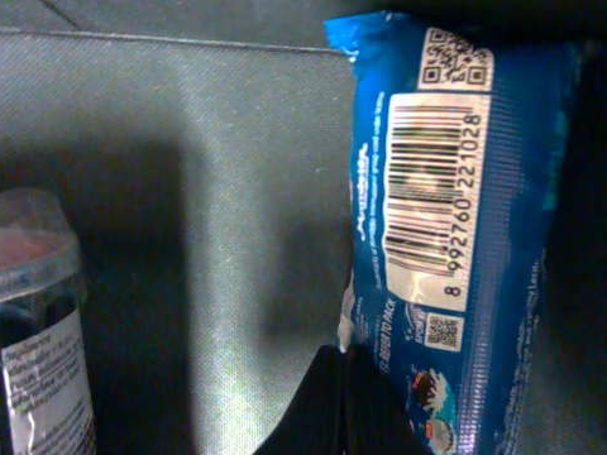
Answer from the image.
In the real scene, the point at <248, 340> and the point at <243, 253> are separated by 2.4 centimeters, point to point.
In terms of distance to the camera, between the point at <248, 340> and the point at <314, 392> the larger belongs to the point at <248, 340>.
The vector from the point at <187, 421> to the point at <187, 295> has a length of 3.6 centimeters.
